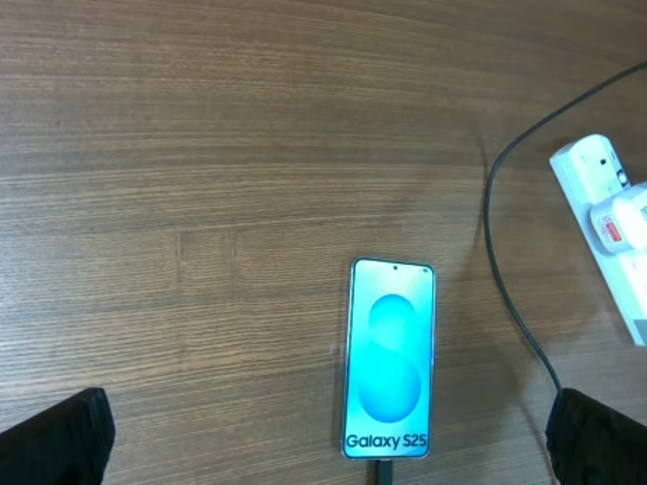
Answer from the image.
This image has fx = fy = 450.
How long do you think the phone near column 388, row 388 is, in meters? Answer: 0.144 meters
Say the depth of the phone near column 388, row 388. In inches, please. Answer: 13.3 inches
